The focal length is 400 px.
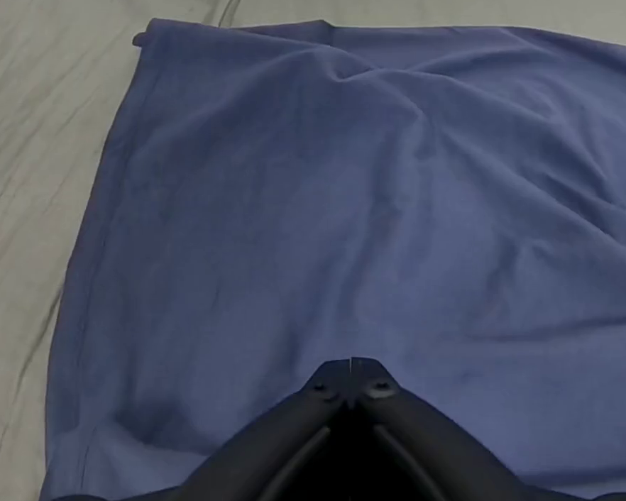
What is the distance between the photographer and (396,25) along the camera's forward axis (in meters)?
0.25

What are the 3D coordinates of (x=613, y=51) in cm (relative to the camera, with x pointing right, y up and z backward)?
(23.8, 15.2, -23.1)

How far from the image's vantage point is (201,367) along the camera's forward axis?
16.6 centimetres

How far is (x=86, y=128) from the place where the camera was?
221 mm

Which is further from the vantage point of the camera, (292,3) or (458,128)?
(292,3)

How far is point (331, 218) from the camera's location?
0.624ft

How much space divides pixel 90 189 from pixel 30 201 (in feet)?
0.14

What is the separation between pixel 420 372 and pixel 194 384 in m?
0.10

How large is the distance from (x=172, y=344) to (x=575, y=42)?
33.0 centimetres

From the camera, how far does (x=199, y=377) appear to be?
16.5cm

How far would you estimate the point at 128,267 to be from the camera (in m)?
0.19

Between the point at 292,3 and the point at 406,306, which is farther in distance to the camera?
the point at 292,3

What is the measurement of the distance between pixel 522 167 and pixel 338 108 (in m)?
0.11

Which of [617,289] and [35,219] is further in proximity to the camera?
[35,219]

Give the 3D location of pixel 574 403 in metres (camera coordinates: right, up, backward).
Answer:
(0.121, -0.077, -0.157)

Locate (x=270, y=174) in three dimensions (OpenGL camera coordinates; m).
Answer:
(-0.022, 0.038, -0.202)

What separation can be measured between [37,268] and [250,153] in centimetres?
13.3

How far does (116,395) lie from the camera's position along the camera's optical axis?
0.532ft

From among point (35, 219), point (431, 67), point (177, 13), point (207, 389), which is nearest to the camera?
point (207, 389)

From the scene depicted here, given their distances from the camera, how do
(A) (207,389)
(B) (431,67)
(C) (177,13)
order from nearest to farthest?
(A) (207,389) < (B) (431,67) < (C) (177,13)

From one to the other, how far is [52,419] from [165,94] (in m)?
0.19

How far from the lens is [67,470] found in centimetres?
14.7

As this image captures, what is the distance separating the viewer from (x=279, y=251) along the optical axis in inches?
7.32
